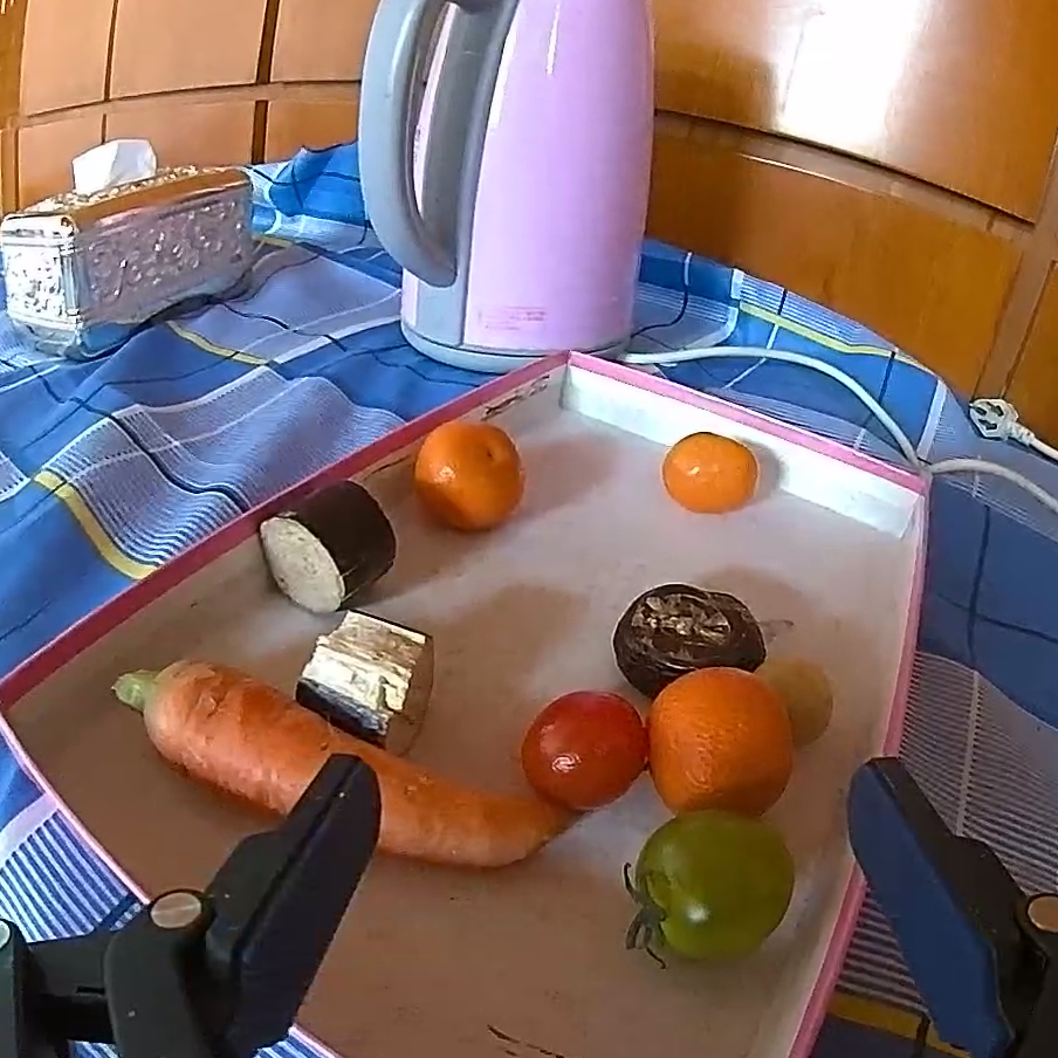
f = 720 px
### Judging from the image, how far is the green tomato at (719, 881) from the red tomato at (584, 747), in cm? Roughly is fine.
4 cm.

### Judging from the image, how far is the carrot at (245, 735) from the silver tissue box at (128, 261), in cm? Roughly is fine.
39 cm.

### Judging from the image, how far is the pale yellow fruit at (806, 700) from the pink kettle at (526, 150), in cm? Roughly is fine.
29 cm.

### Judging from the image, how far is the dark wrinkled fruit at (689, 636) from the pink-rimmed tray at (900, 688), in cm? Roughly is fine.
6 cm.

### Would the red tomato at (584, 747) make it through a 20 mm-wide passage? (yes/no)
No.

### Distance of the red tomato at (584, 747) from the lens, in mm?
159 mm.

